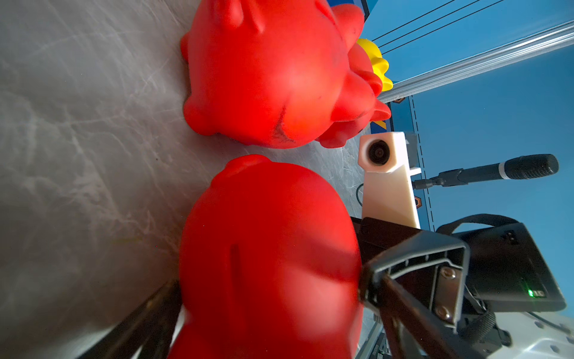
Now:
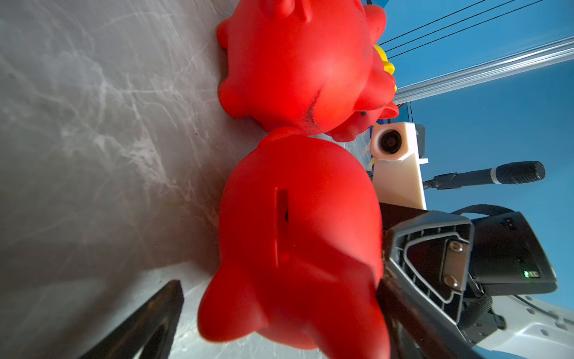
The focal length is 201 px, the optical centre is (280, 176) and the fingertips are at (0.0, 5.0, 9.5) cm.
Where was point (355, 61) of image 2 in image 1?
[323, 71]
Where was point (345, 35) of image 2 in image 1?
[307, 44]
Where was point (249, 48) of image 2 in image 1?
[204, 62]
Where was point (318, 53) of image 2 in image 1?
[277, 66]
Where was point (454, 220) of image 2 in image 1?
[444, 245]
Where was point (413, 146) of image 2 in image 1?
[402, 157]
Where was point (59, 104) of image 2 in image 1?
out of view
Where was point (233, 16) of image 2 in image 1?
[191, 29]
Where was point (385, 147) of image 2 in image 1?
[373, 158]
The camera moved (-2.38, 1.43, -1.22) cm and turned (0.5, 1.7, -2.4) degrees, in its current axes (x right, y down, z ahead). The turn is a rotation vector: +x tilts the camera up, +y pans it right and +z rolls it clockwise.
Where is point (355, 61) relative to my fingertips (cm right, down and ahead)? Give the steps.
Match in image 1: (323, 71)
Lens distortion: small
Corrected for the turn = (323, 71) rotated by (-0.5, -1.7, 2.4) degrees = (321, 76)
Shift in x = 321 - 355 = -34 px
Pixels from centre = 321 - 280 = 41 px
Depth = (focal length * move right - pixels from centre * move ahead) / shift = (201 * (-2.38) - 41 * (-1.22)) / (-34) = (-478.38 - (-50.02)) / (-34) = -428.36 / (-34) = 12.6 cm
Right of the camera ≈ 4.7 cm
Down from the camera ≈ -6.8 cm
From the fingertips = (right, down, depth) - fingertips = (4.7, -6.8, 12.6) - (0.0, 5.0, 9.5) = (4.7, -11.8, 3.1) cm
Between the fingers? no
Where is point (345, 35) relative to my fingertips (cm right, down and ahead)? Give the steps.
Match in image 1: (307, 44)
Lens distortion: small
Corrected for the turn = (307, 44) rotated by (-0.5, -1.7, 2.4) degrees = (306, 48)
Shift in x = 306 - 345 = -39 px
Pixels from centre = 306 - 280 = 26 px
Depth = (focal length * move right - pixels from centre * move ahead) / shift = (201 * (-2.38) - 26 * (-1.22)) / (-39) = (-478.38 - (-31.72)) / (-39) = -446.66 / (-39) = 11.5 cm
Right of the camera ≈ 3.7 cm
Down from the camera ≈ -7.6 cm
From the fingertips = (right, down, depth) - fingertips = (3.7, -7.6, 11.5) - (0.0, 5.0, 9.5) = (3.7, -12.6, 2.0) cm
Between the fingers? no
